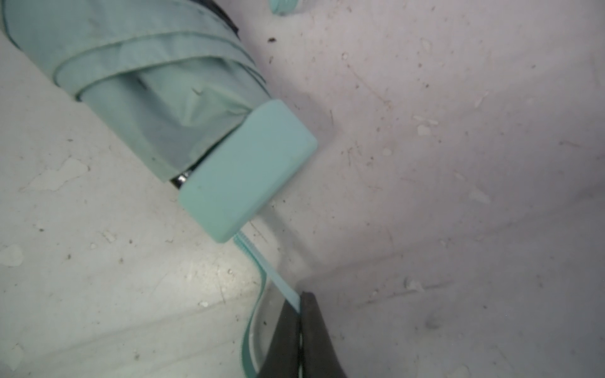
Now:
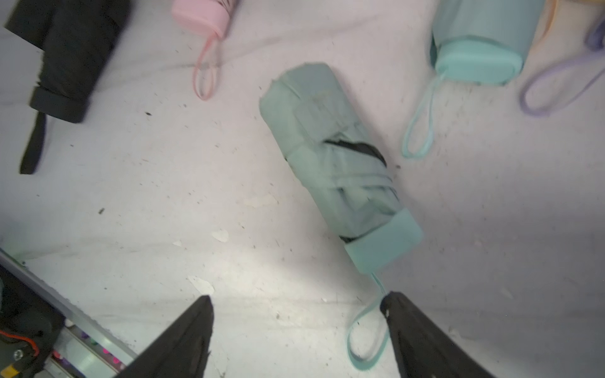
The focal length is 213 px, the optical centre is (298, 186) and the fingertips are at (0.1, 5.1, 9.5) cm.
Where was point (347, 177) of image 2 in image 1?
[126, 45]
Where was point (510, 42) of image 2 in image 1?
out of view
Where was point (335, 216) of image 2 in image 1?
[136, 137]
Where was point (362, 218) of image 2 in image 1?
[198, 137]
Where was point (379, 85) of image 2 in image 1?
out of view
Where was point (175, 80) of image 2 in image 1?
out of view
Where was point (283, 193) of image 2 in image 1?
[93, 150]
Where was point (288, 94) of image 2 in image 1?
out of view
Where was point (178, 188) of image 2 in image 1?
out of view
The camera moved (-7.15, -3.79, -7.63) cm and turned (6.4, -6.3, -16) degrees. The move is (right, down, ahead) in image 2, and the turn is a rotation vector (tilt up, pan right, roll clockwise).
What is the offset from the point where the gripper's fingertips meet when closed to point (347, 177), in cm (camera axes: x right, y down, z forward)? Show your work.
Same point in image 1: (126, 45)
Lens distortion: small
Without the rotation = (126, 45) rotated by (-6.4, 6.3, 16) degrees = (207, 52)
Disparity in x = 207 - 347 = -140 px
Pixels from centre = 207 - 298 = -91 px
Depth = (focal length × move right - pixels from centre × move ahead) / disparity = (213 × (-7.15) - (-91) × (-7.63)) / (-140) = (-1522.95 - 694.33) / (-140) = -2217.28 / (-140) = 15.8 cm
Right of the camera = (x - centre x) × depth / focal length = (347 - 298) × 15.8 / 213 = 3.6 cm
Down from the camera = (y - centre y) × depth / focal length = (177 - 186) × 15.8 / 213 = -0.7 cm
Offset = (right, down, depth) - fingertips = (3.6, -0.7, 15.8) - (0.1, 5.1, 9.5) = (3.5, -5.8, 6.3) cm
Is that point where the fingertips would close? no
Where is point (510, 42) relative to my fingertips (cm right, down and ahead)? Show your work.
Same point in image 1: out of view, so can't triangulate
Depth by eye ≈ 15.0 cm
Right of the camera ≈ 15.0 cm
Down from the camera ≈ -9.5 cm
Offset = (right, down, depth) - fingertips = (15.0, -9.5, 15.0) - (0.1, 5.1, 9.5) = (14.9, -14.6, 5.5) cm
Is that point where the fingertips would close? no
